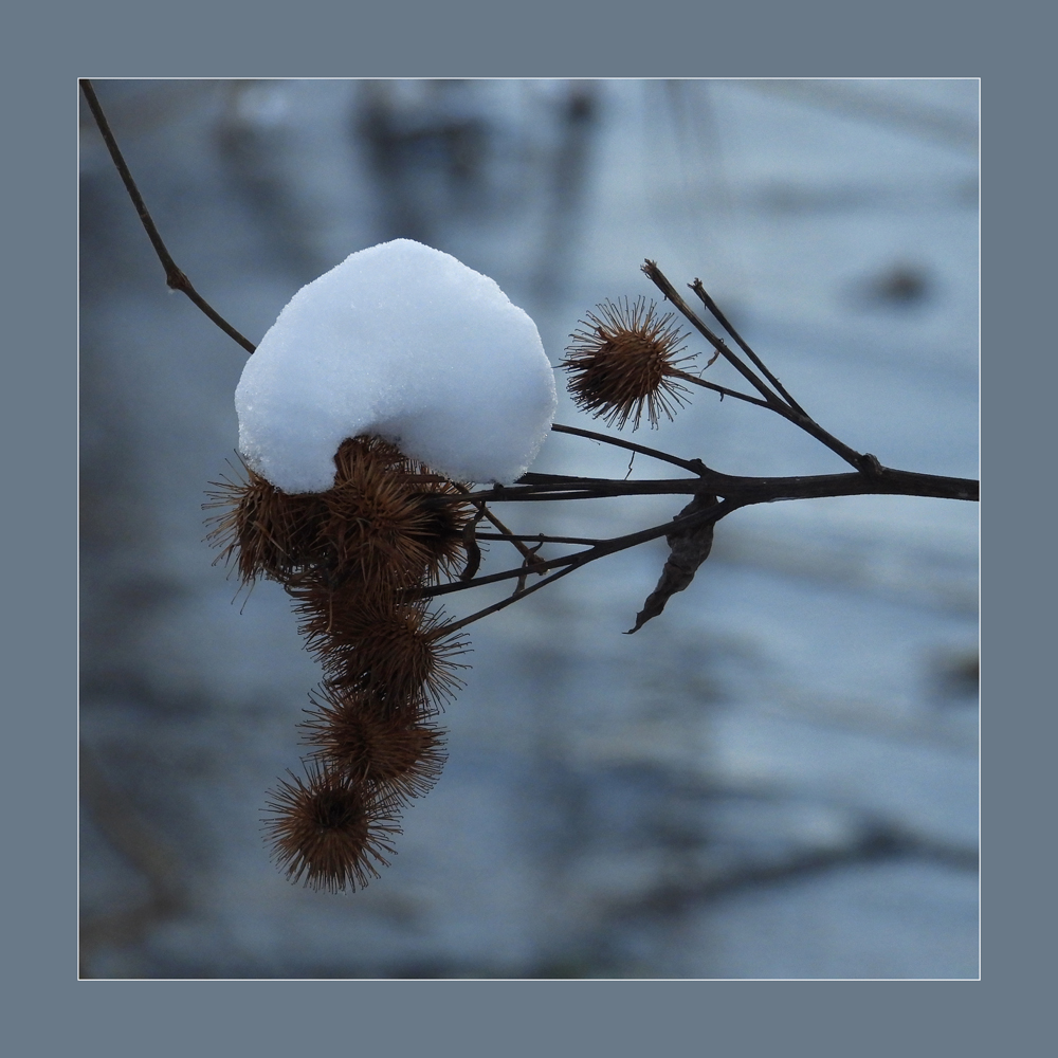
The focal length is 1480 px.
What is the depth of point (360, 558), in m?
0.26
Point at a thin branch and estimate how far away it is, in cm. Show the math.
Pixel: (747, 486)
Endpoints: (472, 494), (976, 486)
Size in the image = √((976 - 472)² + (494 - 486)²) = 504 px
Real size ≈ 9.9 cm
Depth = focal length × real size / size in the image = 1480 × 9.9 / 504 = 29.1 cm
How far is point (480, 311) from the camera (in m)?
0.28
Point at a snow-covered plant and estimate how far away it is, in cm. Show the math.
Pixel: (424, 481)
Endpoints: (266, 824), (659, 272)
Size in the image = √((659 - 266)² + (824 - 272)²) = 678 px
Real size ≈ 12.6 cm
Depth = focal length × real size / size in the image = 1480 × 12.6 / 678 = 27.5 cm
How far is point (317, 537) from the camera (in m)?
0.26
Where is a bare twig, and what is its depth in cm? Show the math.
Pixel: (150, 227)
Endpoints: (80, 81), (248, 350)
Size in the image = √((248 - 80)² + (350 - 81)²) = 317 px
Real size ≈ 6.2 cm
Depth = focal length × real size / size in the image = 1480 × 6.2 / 317 = 28.9 cm
